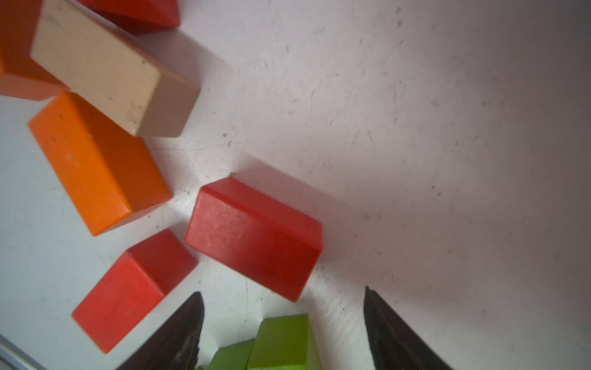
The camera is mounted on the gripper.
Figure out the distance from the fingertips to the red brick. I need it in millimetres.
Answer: 33 mm
